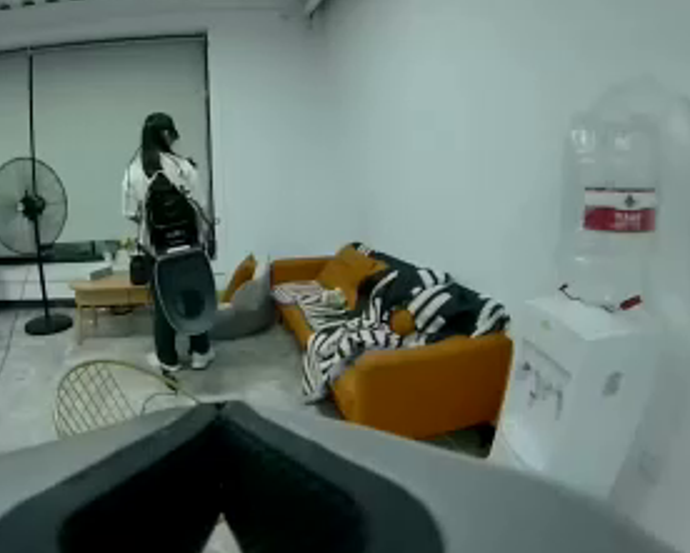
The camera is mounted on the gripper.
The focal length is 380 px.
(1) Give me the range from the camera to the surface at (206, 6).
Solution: Roughly 8.7 feet from the viewpoint.
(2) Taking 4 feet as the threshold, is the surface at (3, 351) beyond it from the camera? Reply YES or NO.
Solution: YES
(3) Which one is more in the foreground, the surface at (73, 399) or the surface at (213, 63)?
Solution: Looks like the surface at (73, 399).
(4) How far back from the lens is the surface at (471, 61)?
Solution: I'd estimate 5.3 feet.
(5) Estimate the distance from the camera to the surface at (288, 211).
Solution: Roughly 11.0 feet from the viewpoint.
